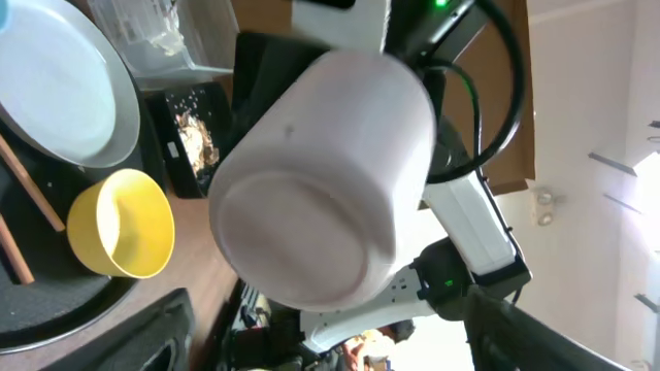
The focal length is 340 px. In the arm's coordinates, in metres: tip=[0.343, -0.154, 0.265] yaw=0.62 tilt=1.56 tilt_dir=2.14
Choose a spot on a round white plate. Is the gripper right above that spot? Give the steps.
Round white plate: at (69, 109)
Spot straight below the gripper: left of the image
Offset right in the image: about -0.050 m, after correcting for the viewing angle (in raw pixels, the point is right of the landing spot)
Offset up in the image: about 0.286 m
Image right, in the arm's axes = (cos(yaw), sin(yaw)) = (cos(0.62), sin(0.62)) = (0.814, 0.581)
Image up, in the arm's axes = (-sin(yaw), cos(yaw)) = (-0.581, 0.814)
Move = offset right * image right + offset up * image up = -0.050 * (0.814, 0.581) + 0.286 * (-0.581, 0.814) = (-0.207, 0.204) m
Target = tip + move = (0.343, -0.154) + (-0.207, 0.204) = (0.136, 0.050) m
Length of the move = sqrt((-0.207)^2 + 0.204^2) = 0.291 m
Lined up (within 0.02 m)? 0.291 >= 0.02, so no
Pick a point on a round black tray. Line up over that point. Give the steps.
Round black tray: at (48, 308)
Spot straight below the gripper: left of the image
Offset right in the image: about 0.089 m
Offset up in the image: about 0.135 m
Image right, in the arm's axes = (cos(yaw), sin(yaw)) = (cos(0.62), sin(0.62)) = (0.814, 0.581)
Image up, in the arm's axes = (-sin(yaw), cos(yaw)) = (-0.581, 0.814)
Move = offset right * image right + offset up * image up = 0.089 * (0.814, 0.581) + 0.135 * (-0.581, 0.814) = (-0.006, 0.162) m
Target = tip + move = (0.343, -0.154) + (-0.006, 0.162) = (0.337, 0.008) m
Length of the move = sqrt((-0.006)^2 + 0.162^2) = 0.162 m
Already lined up (within 0.02 m)? 0.162 >= 0.02, so no
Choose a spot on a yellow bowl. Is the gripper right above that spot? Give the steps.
Yellow bowl: at (120, 223)
Spot straight below the gripper: left of the image
Offset right in the image: about 0.082 m
Offset up in the image: about 0.254 m
Image right, in the arm's axes = (cos(yaw), sin(yaw)) = (cos(0.62), sin(0.62)) = (0.814, 0.581)
Image up, in the arm's axes = (-sin(yaw), cos(yaw)) = (-0.581, 0.814)
Move = offset right * image right + offset up * image up = 0.082 * (0.814, 0.581) + 0.254 * (-0.581, 0.814) = (-0.081, 0.254) m
Target = tip + move = (0.343, -0.154) + (-0.081, 0.254) = (0.262, 0.100) m
Length of the move = sqrt((-0.081)^2 + 0.254^2) = 0.267 m
Lined up (within 0.02 m)? 0.267 >= 0.02, so no
